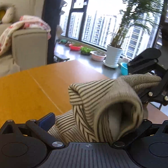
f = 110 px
Operator: So is the orange wooden table @ column 17, row 93 further from the camera than 0.1m, would you say?
Robot: yes
Operator: Measure the white potted plant @ column 114, row 55 to the orange wooden table @ column 17, row 93, straight line. In metres, please. Reply in plain English.
Robot: About 1.84m apart.
Operator: I need to know which is nearer the camera, the floral blanket @ column 5, row 41 or the white potted plant @ column 114, row 55. Reply in plain English.
Robot: The floral blanket sits closer.
